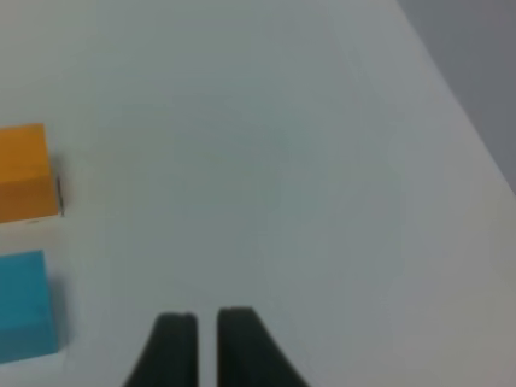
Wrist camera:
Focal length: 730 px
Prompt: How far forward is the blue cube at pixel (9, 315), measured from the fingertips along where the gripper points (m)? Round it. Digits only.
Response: 0.21

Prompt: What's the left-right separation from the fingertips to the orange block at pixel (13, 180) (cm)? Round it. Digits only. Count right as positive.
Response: -8

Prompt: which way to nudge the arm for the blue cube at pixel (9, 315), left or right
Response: left

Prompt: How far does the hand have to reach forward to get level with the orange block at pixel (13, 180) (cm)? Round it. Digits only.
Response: 28

